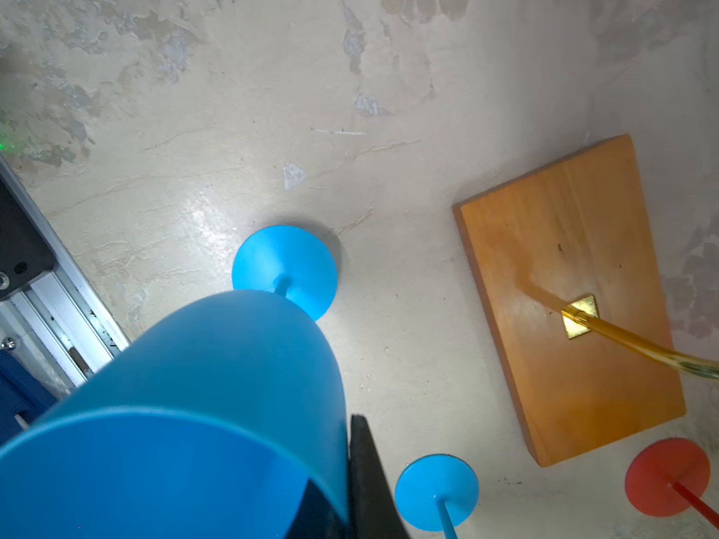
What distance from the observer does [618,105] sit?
0.741ft

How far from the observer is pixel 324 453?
64 mm

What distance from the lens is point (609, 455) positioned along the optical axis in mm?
281

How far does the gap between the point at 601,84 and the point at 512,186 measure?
0.323 ft

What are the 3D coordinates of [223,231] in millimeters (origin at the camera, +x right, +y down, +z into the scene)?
(-103, -27, 225)

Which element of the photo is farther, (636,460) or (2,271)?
(636,460)

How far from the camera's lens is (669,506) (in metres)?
0.293

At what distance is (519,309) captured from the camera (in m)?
0.227

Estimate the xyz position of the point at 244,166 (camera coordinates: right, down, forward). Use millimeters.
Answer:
(-84, -70, 217)

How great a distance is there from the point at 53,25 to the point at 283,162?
0.172 meters

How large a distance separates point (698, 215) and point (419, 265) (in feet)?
0.715

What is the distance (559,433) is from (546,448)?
0.016 meters

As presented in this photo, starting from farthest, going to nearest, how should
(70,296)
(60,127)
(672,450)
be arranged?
(672,450)
(70,296)
(60,127)

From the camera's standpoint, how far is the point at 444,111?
0.718ft

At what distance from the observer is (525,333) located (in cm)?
23.1

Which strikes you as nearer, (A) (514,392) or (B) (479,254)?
(B) (479,254)

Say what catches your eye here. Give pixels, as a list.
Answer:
- blue wine glass [199, 396]

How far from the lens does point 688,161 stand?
0.777 feet
